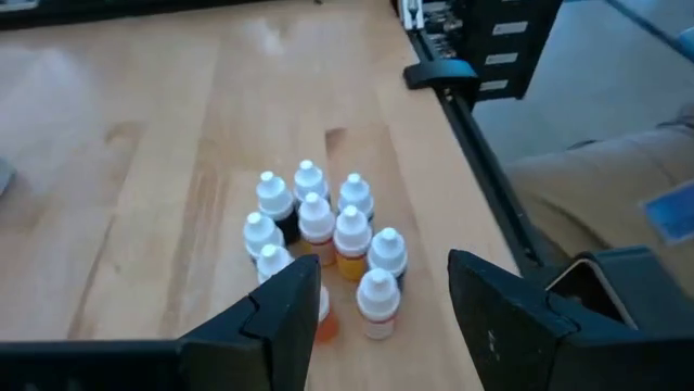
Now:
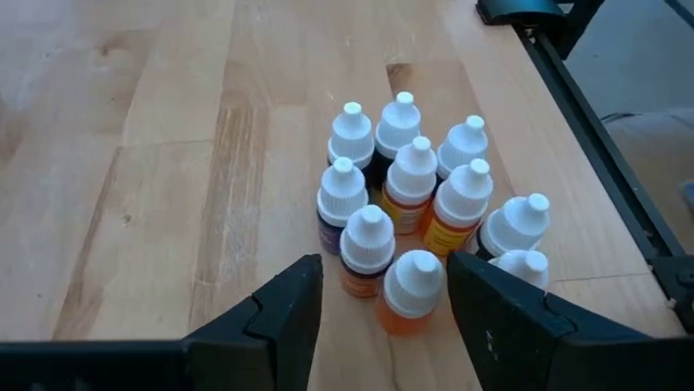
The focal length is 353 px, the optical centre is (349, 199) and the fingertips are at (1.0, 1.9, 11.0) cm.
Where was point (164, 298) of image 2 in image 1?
[141, 327]
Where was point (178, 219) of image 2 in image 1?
[155, 267]
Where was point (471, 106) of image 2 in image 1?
[391, 160]
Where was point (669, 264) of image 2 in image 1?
[538, 273]
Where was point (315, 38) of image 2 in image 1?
[269, 114]
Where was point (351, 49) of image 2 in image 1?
[297, 120]
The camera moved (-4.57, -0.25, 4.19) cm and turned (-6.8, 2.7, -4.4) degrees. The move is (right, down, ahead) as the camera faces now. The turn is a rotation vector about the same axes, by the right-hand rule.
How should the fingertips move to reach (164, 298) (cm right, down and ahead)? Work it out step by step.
Match in image 1: (141, 327)
Lens distortion: small
Without the rotation = (141, 327) rotated by (6.8, -2.7, 4.4) degrees = (118, 268)
Parallax in x = 118 − 164 = -46 px
Pixels from centre = 118 − 349 = -231 px
Depth = (focal length × move right − pixels from centre × move ahead) ÷ parallax = (353 × (-4.57) − (-231) × 4.19) ÷ (-46) = (-1613.21 − (-967.89)) ÷ (-46) = -645.32 ÷ (-46) = 14.0 cm
Right of the camera = (x − centre x) × depth ÷ focal length = (164 − 349) × 14.0 ÷ 353 = -7.3 cm
Down from the camera = (y − centre y) × depth ÷ focal length = (298 − 199) × 14.0 ÷ 353 = 3.9 cm
Offset = (right, down, depth) − fingertips = (-7.3, 3.9, 14.0) − (1.0, 1.9, 11.0) = (-8.3, 2.0, 3.0) cm
Would the fingertips close on that exact spot? no
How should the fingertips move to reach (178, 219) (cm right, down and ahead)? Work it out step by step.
Match in image 1: (155, 267)
Lens distortion: small
Without the rotation = (155, 267) rotated by (6.8, -2.7, 4.4) degrees = (132, 210)
Parallax in x = 132 − 178 = -46 px
Pixels from centre = 132 − 349 = -217 px
Depth = (focal length × move right − pixels from centre × move ahead) ÷ parallax = (353 × (-4.57) − (-217) × 4.19) ÷ (-46) = (-1613.21 − (-909.23)) ÷ (-46) = -703.98 ÷ (-46) = 15.3 cm
Right of the camera = (x − centre x) × depth ÷ focal length = (178 − 349) × 15.3 ÷ 353 = -7.4 cm
Down from the camera = (y − centre y) × depth ÷ focal length = (219 − 199) × 15.3 ÷ 353 = 0.9 cm
Offset = (right, down, depth) − fingertips = (-7.4, 0.9, 15.3) − (1.0, 1.9, 11.0) = (-8.4, -1.0, 4.3) cm
Would the fingertips close on that exact spot? no
